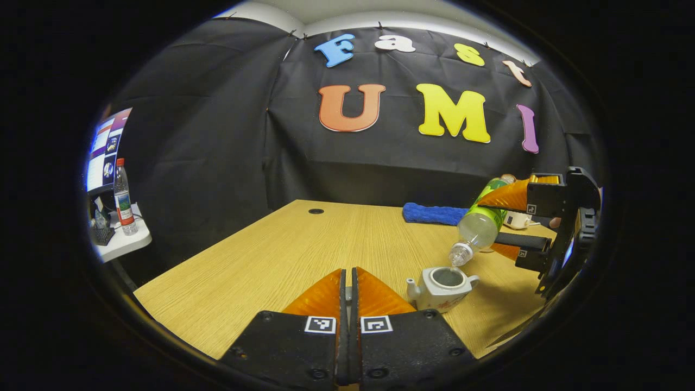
From the camera's point of view, is point (x=330, y=93) more than 11 inches away?
1: No 2: Yes
=> 2
which of point (x=245, y=292) and point (x=306, y=252) does the camera see from farther away
1: point (x=306, y=252) 2: point (x=245, y=292)
=> 1
Pick the nearer of point (x=344, y=255) and point (x=227, y=147).
1: point (x=344, y=255) 2: point (x=227, y=147)
=> 1
I need the actual distance from point (x=344, y=255) to point (x=330, y=93), not the on-screen one.
1: 31 inches 2: 9 inches 3: 17 inches 4: 56 inches
=> 1
